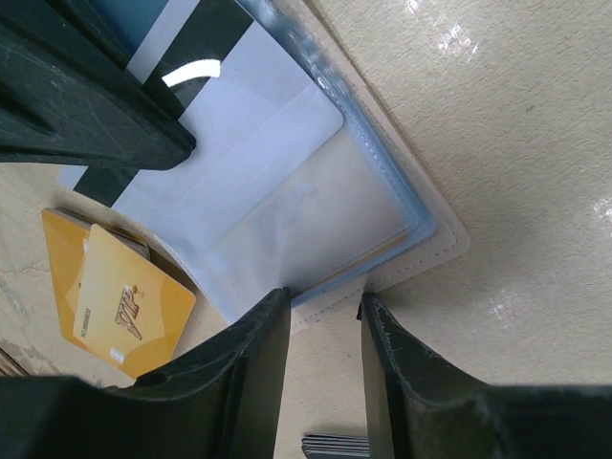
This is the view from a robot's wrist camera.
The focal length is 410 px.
In the real scene, the spot at (536, 127) and the spot at (311, 294) are separated by 9.0 centimetres, point to point.
The camera is separated from the spot at (536, 127) by 10.2 centimetres.
As for the spot at (140, 106) and the spot at (311, 294), the farther away is the spot at (311, 294).
Comparing how far the spot at (160, 160) and the spot at (384, 398) are from the camera, the farther is the spot at (160, 160).
The camera depth at the spot at (404, 174) is 12.2 centimetres.
Seen from the camera, the spot at (274, 368) lies at a depth of 11.0 centimetres.
In the real scene, the spot at (384, 398) and the spot at (274, 368) are separated by 4.6 centimetres, point to point.
